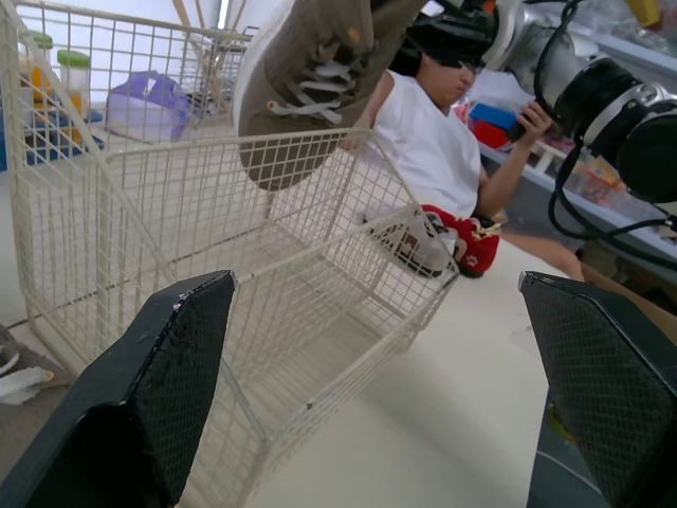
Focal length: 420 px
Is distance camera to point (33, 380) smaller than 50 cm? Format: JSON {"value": true}
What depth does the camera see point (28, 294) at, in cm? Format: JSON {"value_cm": 31.5}
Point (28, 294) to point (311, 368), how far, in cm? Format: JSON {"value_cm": 23.2}
